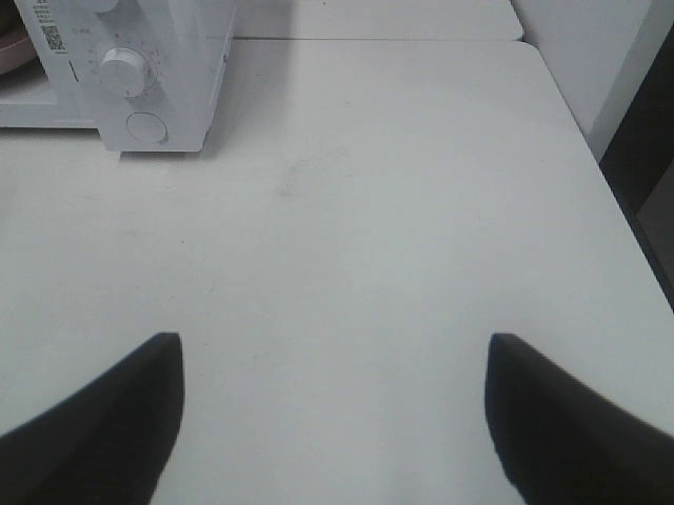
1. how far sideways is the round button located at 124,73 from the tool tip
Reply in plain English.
Maybe 16.5 cm to the left.
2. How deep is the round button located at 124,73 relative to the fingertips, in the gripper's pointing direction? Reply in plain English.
The round button located at 124,73 is 35.1 cm ahead.
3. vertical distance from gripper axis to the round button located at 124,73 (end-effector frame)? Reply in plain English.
Roughly 3.9 cm up.
